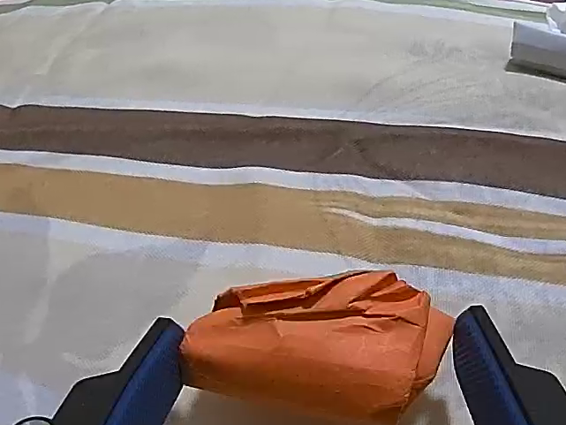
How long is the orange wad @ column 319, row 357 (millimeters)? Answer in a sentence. In the real world, the longest dimension of the orange wad @ column 319, row 357 is about 54 mm.
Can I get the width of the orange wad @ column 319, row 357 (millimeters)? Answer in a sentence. For the orange wad @ column 319, row 357, the width is 29 mm.
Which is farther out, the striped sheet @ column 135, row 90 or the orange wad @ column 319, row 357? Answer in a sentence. Given the striped sheet @ column 135, row 90 and the orange wad @ column 319, row 357, the farther one from the lens is the striped sheet.
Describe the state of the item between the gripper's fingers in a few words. Crumpled and folded up
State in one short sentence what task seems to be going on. The gripper is grasping a crumpled orange object on a striped cloth.
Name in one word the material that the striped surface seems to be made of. Fabric
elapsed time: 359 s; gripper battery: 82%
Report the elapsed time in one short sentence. The elapsed time is 359 s.
